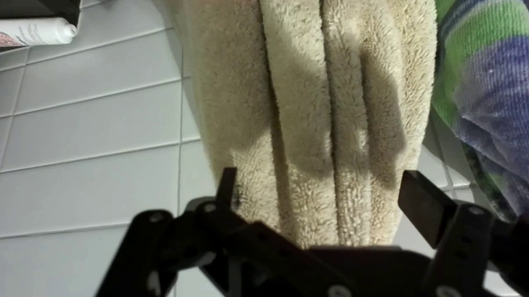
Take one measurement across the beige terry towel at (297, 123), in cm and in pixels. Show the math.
Actual span ≈ 13.4 cm
Opposite edges: (199, 123), (426, 123)
Span in the image = 426 − 199 = 227 px
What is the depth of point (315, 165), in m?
0.150
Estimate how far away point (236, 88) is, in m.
0.167
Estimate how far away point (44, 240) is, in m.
0.297
